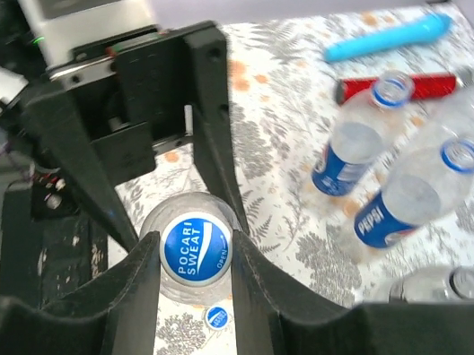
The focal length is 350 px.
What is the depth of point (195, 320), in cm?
43.5
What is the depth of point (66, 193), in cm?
51.3
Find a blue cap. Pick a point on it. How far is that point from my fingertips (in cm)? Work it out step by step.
Where the fingertips would meet: pixel (197, 239), depth ≈ 14.9 cm
Blue cap: pixel (195, 239), depth ≈ 13.7 cm
Forward = object depth - fingertip depth = 13.7 - 14.9 = -1.2 cm
Right of the fingertips ≈ -0.1 cm
Down from the fingertips ≈ -0.1 cm
Straight-line distance = √(forward² + right² + down²) = √((-1.2)² + (-0.1)² + (-0.1)²) = 1.2 cm
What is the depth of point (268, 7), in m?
0.717
